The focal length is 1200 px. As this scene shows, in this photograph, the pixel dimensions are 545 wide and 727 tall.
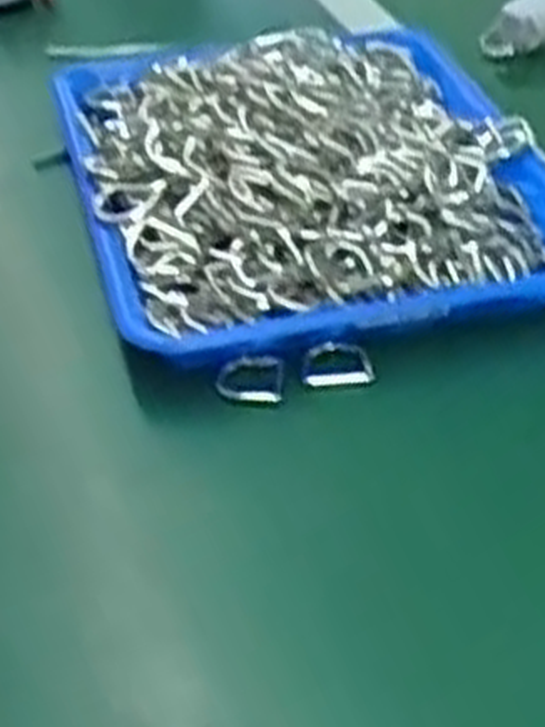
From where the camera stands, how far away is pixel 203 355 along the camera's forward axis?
0.567 metres

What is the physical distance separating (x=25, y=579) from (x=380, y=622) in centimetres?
18.2

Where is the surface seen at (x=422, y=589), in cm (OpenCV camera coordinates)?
(7.7, 11.7, 61.2)

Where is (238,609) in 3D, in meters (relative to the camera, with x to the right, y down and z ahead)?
(-0.018, 0.123, 0.601)

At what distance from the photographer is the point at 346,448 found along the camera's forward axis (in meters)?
0.587

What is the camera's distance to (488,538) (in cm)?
60.6

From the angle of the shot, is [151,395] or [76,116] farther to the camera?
[76,116]

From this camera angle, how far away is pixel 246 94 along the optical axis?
0.685 metres

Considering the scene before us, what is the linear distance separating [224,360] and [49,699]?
0.656 feet

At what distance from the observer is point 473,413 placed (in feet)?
1.925

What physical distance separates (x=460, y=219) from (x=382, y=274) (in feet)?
0.205

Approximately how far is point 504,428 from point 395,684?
150mm

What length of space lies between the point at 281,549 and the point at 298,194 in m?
0.182

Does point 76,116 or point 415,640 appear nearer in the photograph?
point 415,640

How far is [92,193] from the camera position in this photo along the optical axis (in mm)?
664

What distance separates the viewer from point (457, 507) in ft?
1.972

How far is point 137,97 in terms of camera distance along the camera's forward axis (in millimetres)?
773

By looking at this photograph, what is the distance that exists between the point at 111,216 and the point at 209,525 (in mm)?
167

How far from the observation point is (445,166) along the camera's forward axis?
652 millimetres

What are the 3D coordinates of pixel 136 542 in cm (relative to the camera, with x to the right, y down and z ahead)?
(-6.7, 8.8, 59.7)

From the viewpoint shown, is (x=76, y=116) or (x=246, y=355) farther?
(x=76, y=116)
